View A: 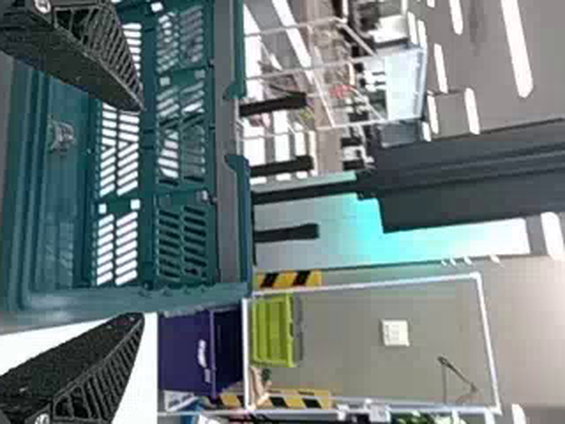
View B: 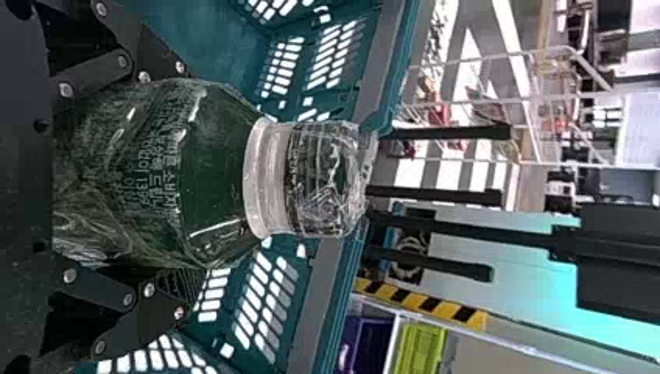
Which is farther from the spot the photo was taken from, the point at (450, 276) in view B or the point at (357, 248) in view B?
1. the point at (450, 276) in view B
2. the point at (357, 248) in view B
1

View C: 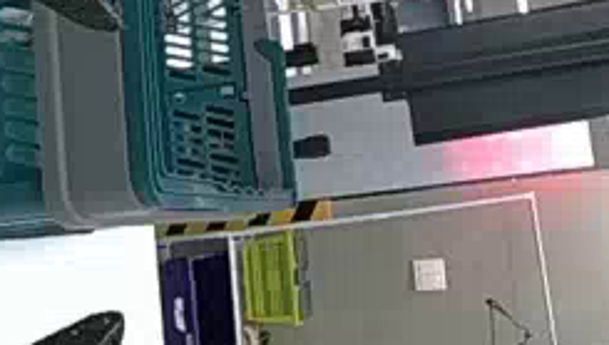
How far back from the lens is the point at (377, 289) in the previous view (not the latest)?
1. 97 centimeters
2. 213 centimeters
2

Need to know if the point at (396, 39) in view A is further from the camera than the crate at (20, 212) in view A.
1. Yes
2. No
1

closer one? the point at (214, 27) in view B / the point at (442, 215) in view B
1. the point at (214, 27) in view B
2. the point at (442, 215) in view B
1

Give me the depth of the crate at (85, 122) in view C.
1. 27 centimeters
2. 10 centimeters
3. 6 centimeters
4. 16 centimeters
1

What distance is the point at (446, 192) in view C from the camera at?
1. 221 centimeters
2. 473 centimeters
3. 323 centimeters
1

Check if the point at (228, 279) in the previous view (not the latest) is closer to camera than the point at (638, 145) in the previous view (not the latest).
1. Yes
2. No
1

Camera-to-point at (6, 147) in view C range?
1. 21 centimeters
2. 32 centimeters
2

